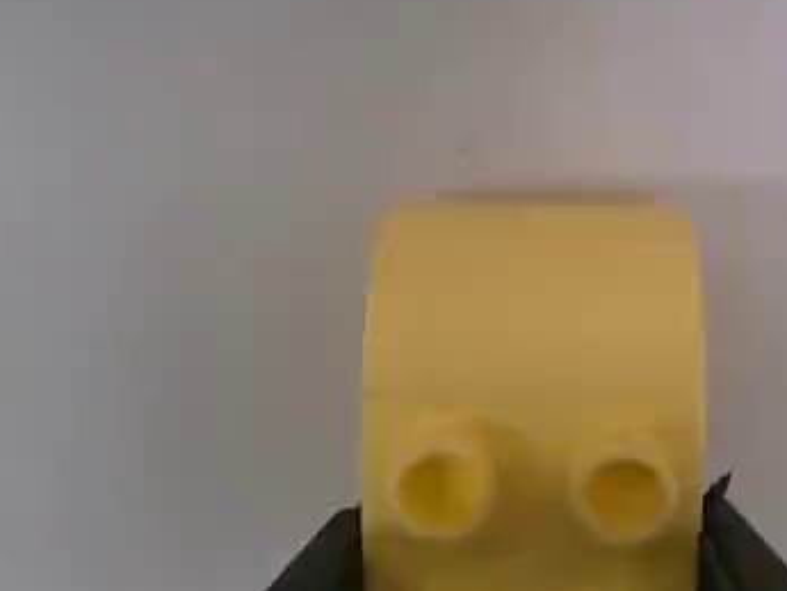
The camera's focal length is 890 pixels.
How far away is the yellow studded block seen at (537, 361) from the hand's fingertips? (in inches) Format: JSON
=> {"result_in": 1.0}
